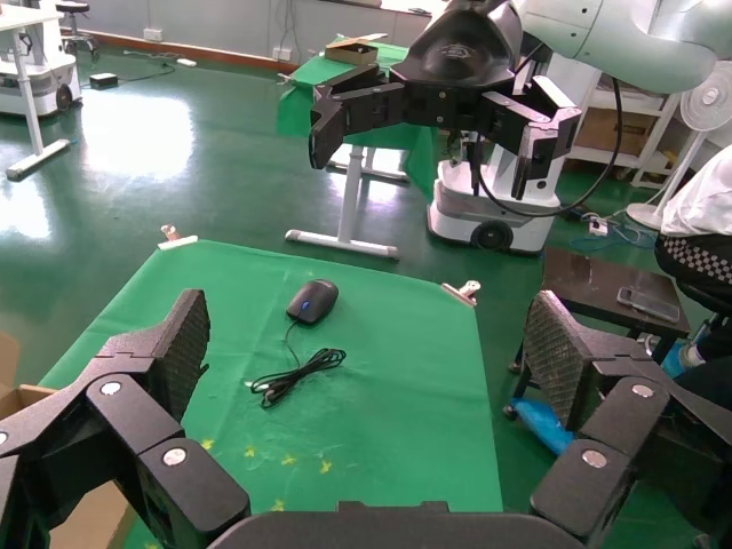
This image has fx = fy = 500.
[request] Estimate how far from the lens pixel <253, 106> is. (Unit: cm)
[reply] Estimated at 386.1 cm.
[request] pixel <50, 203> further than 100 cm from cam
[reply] yes
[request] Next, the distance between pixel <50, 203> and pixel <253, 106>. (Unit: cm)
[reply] Roughly 194.8 cm in a straight line.
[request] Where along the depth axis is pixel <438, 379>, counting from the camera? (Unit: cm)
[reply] 72.9 cm.
